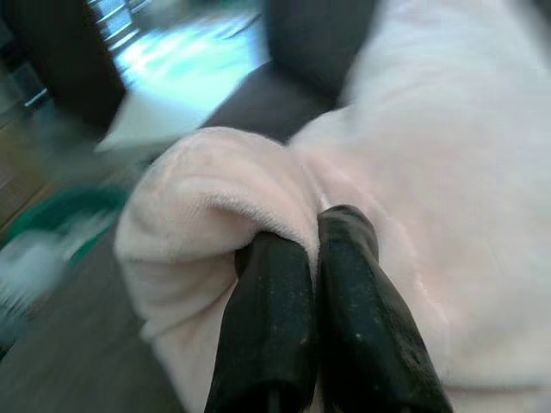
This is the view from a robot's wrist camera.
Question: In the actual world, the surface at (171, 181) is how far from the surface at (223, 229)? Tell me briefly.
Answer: It's about 0.016 meters.

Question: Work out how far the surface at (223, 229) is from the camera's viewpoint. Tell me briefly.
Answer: Looks like 0.079 meters.

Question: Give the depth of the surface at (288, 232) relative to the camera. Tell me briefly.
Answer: Close to 0.074 meters.

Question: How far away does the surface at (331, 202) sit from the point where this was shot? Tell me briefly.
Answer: About 0.102 meters.

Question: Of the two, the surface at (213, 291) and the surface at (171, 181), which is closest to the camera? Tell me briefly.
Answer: The nearer one is the surface at (171, 181).

